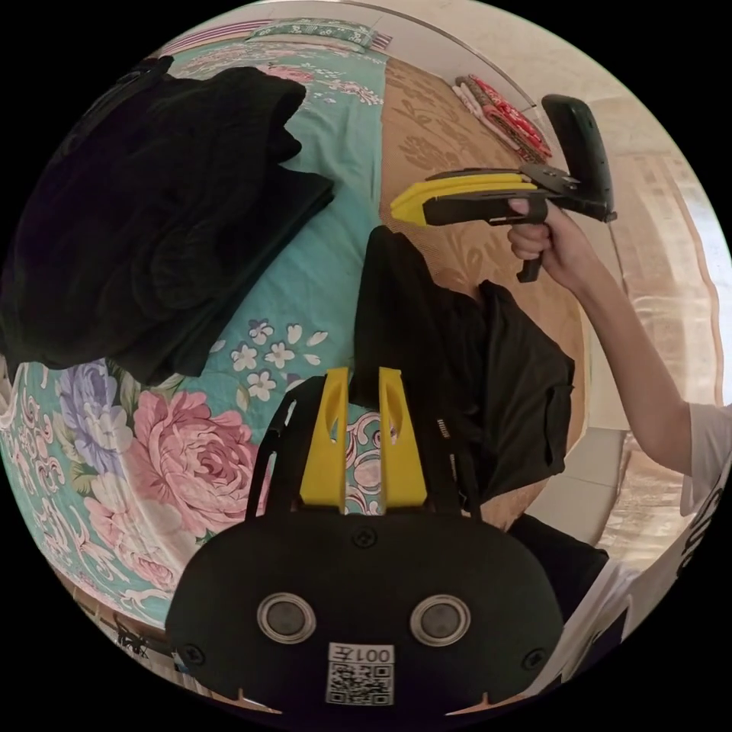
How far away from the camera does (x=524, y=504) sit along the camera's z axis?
16.59 inches

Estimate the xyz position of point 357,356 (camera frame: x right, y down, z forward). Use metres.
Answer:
(-0.014, -0.018, 0.238)

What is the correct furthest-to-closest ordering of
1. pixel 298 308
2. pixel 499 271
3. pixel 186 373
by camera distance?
1. pixel 499 271
2. pixel 298 308
3. pixel 186 373

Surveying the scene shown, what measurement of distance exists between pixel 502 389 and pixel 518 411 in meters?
0.09

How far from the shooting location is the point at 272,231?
0.17 m

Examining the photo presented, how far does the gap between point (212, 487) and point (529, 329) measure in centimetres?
64.1

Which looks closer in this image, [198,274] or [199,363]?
[198,274]

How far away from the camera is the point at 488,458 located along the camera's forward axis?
0.33 meters

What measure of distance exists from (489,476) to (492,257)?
0.46 m

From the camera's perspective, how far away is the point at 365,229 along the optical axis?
25.5cm

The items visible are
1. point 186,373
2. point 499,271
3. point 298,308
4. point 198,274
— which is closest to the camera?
point 198,274

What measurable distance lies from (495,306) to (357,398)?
0.31m

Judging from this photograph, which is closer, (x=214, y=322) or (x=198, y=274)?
(x=198, y=274)

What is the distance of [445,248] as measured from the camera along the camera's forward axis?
32.9cm

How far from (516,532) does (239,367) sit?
65.9cm

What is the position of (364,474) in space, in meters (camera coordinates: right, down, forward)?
(-0.008, 0.119, 0.236)

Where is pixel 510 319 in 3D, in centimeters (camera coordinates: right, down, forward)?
(28.4, -10.8, 37.7)

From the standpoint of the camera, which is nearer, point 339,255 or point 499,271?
point 339,255

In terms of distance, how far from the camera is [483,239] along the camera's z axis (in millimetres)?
394

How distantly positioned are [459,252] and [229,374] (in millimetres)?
410

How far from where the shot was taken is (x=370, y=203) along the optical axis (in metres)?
0.26

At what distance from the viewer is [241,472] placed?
18.3 centimetres

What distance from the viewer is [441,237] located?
0.33m
